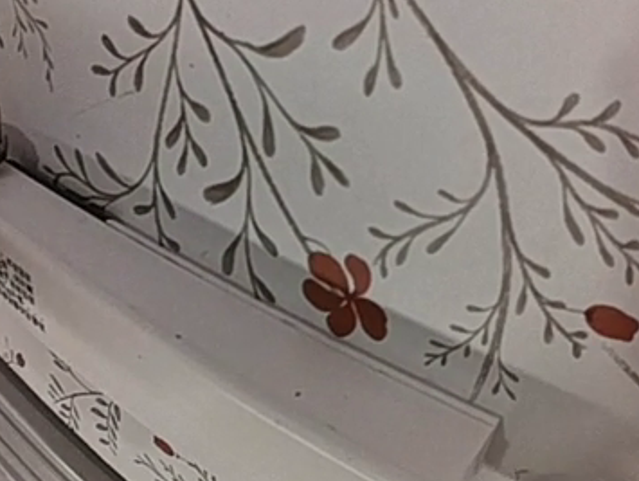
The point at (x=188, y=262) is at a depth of 14 cm.
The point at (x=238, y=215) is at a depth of 12 cm.
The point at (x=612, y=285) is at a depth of 8 cm.
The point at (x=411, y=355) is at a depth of 11 cm.
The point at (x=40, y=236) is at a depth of 13 cm.
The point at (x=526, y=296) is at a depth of 9 cm.
